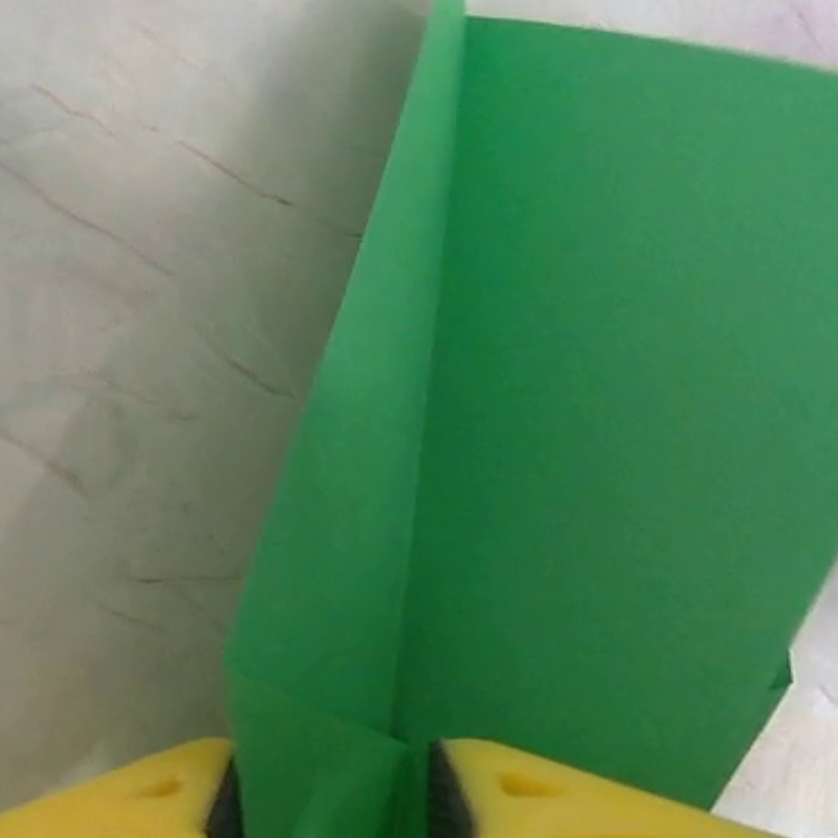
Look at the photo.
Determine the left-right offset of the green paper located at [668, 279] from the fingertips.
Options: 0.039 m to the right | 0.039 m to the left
0.039 m to the right
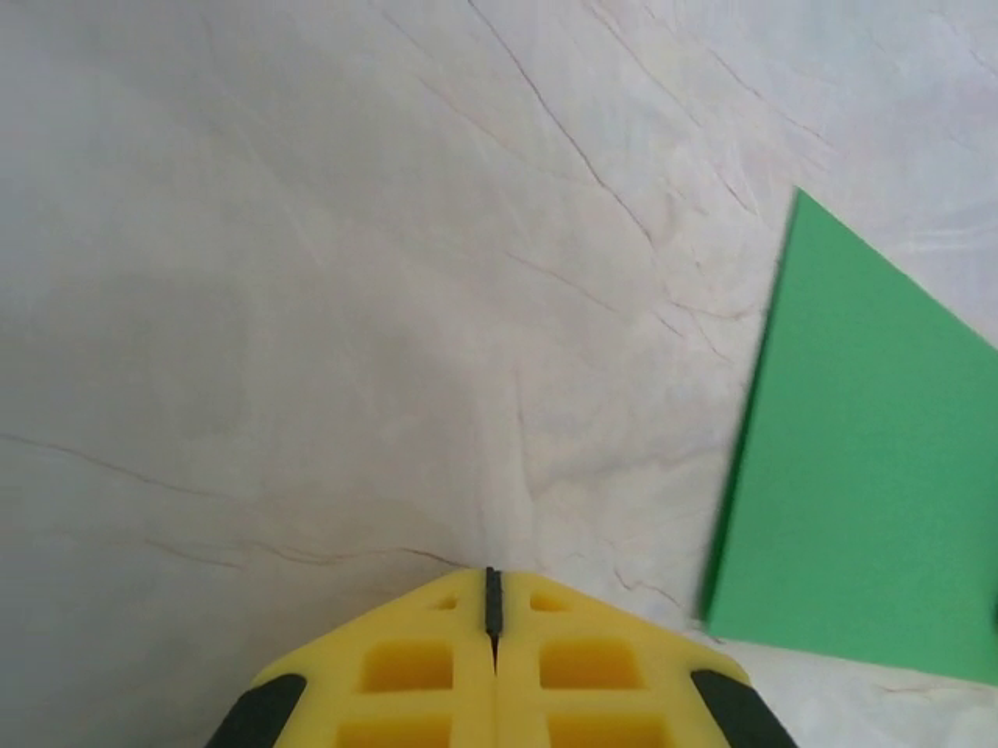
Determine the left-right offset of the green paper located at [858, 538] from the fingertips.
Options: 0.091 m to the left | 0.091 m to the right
0.091 m to the right
